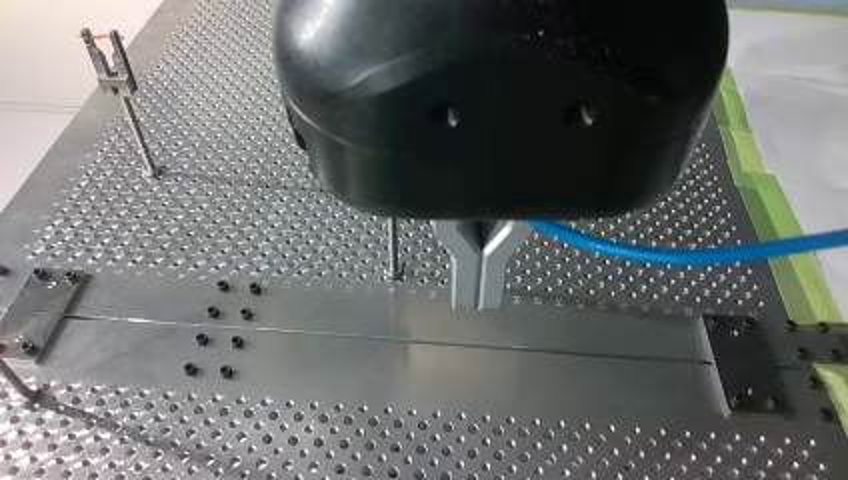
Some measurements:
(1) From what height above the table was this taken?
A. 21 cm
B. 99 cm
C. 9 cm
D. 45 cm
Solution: D
